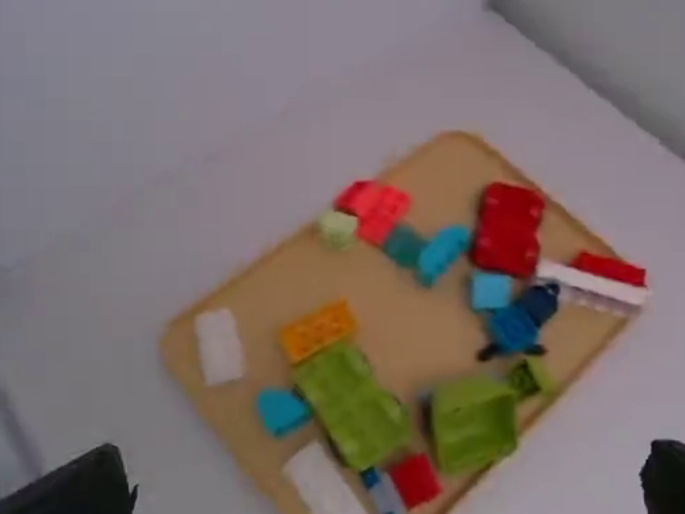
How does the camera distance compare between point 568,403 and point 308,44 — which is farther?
point 308,44

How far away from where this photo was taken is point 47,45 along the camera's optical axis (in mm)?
398

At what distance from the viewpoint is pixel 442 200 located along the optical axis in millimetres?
536

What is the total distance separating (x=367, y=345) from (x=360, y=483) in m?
0.11

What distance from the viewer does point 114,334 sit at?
0.47 metres

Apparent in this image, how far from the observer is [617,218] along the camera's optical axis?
0.53 meters

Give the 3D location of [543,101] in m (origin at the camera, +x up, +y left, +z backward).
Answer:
(0.180, -0.234, -0.609)

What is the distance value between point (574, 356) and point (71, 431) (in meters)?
0.42

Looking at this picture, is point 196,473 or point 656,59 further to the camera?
point 656,59

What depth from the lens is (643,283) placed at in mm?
455

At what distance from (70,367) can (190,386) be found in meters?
0.10

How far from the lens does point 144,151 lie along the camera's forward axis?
516 mm

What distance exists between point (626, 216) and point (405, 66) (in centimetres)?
30.4

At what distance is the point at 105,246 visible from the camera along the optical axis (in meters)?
0.52

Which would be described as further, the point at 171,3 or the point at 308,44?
the point at 308,44

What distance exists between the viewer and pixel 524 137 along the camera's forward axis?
583 millimetres

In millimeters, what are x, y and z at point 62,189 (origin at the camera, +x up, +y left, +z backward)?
(59, 244, -489)

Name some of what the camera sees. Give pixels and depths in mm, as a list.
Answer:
- green block [352,399]: 416 mm
- orange block [316,332]: 445 mm
- wooden tray [402,319]: 473 mm
